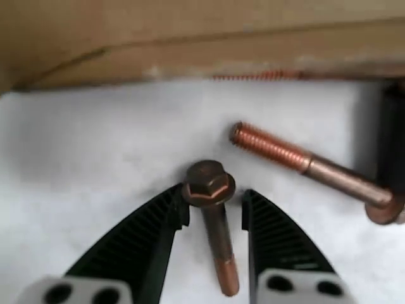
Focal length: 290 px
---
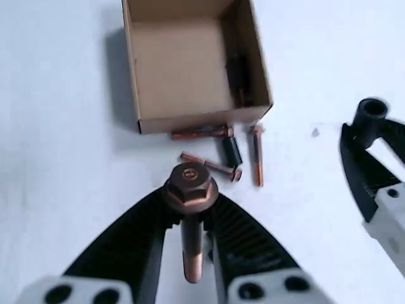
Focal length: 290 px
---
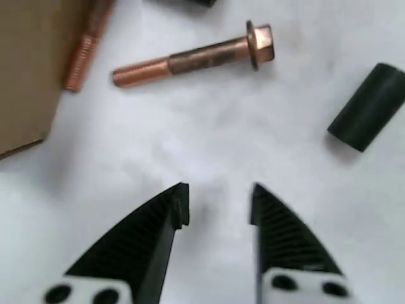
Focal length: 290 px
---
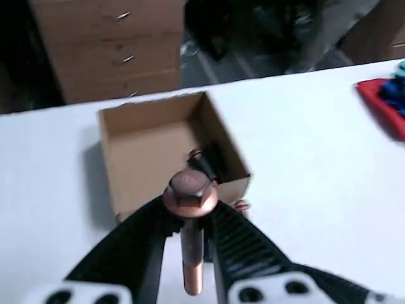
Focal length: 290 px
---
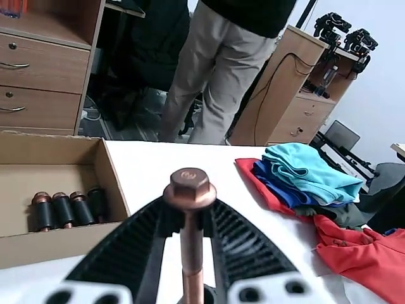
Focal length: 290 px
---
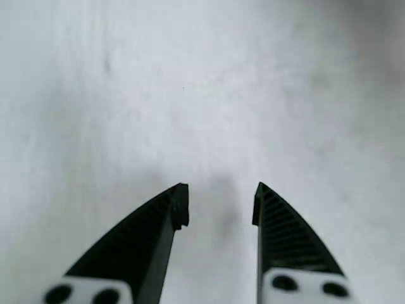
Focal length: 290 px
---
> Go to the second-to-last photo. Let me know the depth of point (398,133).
The camera sees point (398,133) at a depth of 229.4 cm.
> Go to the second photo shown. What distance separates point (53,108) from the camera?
Relative to the camera, point (53,108) sits at a depth of 34.8 cm.
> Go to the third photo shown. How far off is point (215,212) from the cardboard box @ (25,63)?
The 3D distance between the cardboard box @ (25,63) and point (215,212) comes to 11.4 cm.
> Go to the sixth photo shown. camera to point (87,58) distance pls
The distance from the camera to point (87,58) is 17.3 cm.
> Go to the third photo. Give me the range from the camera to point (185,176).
The camera is separated from point (185,176) by 15.6 cm.
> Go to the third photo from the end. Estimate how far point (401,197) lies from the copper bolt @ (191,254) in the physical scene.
The straight-line distance between the copper bolt @ (191,254) and point (401,197) is 36.1 cm.
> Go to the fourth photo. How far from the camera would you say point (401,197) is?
Relative to the camera, point (401,197) sits at a depth of 37.8 cm.
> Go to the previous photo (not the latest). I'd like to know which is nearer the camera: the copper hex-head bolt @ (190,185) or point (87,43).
The copper hex-head bolt @ (190,185) and point (87,43) differ in depth, and the closer of them is the copper hex-head bolt @ (190,185).
